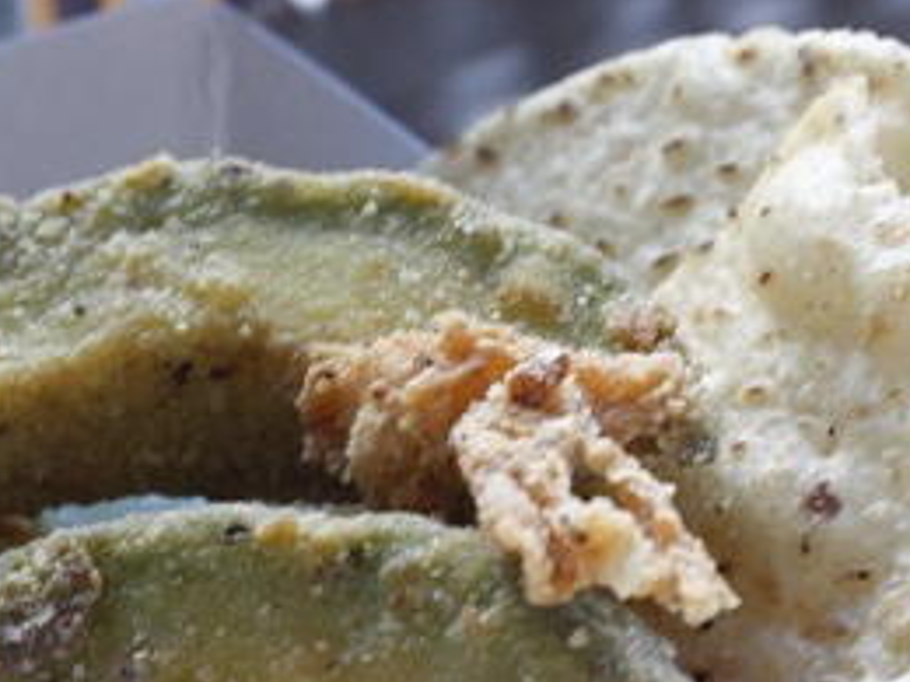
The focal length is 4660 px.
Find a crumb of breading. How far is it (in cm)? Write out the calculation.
Position in the image: (519, 452)
Opposite edges: (313, 358), (736, 599)
Apparent size = sqrt((736 - 313)^2 + (599 - 358)^2) = 487 px
Actual size ≈ 4.4 cm
Depth = focal length * actual size / apparent size = 4660 * 4.4 / 487 = 42.1 cm
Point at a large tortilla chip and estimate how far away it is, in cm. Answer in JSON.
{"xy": [897, 596], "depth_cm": 41.9}
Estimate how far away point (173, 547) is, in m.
0.42
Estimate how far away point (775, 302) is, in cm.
43.8
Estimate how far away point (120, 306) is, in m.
0.44
